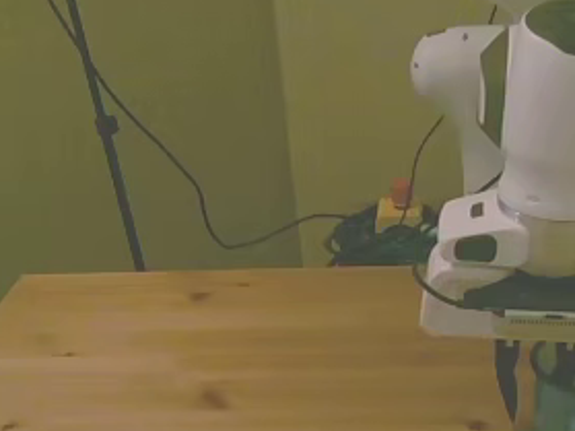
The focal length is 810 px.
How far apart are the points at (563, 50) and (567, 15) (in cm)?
3.3
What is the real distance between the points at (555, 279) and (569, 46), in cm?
17.3
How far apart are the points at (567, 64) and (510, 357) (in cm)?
25.5
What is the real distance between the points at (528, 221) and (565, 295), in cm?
8.8
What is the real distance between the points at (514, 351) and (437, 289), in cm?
9.2
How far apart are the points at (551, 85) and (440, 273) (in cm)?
16.6
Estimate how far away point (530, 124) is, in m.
0.536
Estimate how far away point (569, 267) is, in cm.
58.8
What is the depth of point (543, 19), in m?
0.523
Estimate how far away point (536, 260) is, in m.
0.588
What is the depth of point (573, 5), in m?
0.535
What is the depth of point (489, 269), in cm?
61.1
